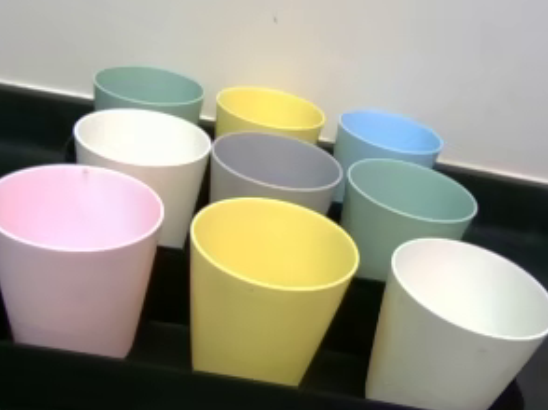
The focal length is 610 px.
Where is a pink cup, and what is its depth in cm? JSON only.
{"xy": [71, 256], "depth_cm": 23.8}
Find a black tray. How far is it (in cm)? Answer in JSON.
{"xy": [228, 399], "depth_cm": 27.2}
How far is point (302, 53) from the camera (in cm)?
47.0
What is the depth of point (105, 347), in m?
0.28
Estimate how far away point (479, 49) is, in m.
0.47
